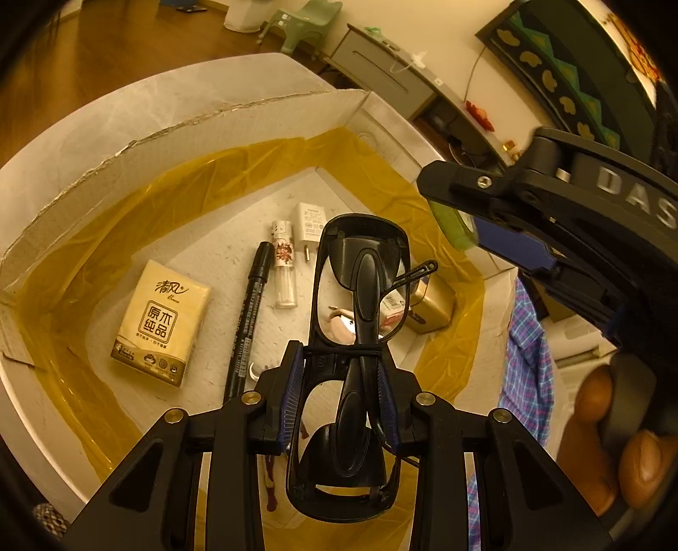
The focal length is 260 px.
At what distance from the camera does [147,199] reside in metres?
0.11

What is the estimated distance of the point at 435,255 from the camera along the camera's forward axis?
26.3 centimetres

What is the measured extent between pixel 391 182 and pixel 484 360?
182mm

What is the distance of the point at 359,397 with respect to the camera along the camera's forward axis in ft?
0.32

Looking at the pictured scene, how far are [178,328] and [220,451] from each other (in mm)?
117

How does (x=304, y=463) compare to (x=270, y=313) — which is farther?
(x=270, y=313)

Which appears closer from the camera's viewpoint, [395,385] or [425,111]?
[395,385]

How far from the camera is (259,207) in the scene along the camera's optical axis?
23.6 cm

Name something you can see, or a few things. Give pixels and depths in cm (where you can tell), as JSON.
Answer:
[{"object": "white charger", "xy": [311, 222], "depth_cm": 23.2}, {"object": "lighter", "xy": [284, 267], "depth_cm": 21.6}, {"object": "black marker", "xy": [250, 313], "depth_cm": 18.4}, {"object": "open white cardboard box", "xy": [169, 127]}, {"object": "tissue pack", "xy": [163, 324], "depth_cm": 13.9}]

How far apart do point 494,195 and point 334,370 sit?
95 mm

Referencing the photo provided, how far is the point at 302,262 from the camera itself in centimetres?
23.7

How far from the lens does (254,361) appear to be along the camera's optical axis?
0.606ft

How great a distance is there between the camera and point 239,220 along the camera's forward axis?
0.722ft

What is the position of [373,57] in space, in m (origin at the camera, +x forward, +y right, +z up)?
(1.001, 0.200, 1.190)

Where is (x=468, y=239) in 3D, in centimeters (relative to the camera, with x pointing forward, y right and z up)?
(11.2, 6.3, 2.0)

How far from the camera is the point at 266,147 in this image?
16.4cm

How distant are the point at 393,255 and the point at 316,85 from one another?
0.43 metres

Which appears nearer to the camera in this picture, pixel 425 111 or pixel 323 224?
pixel 323 224
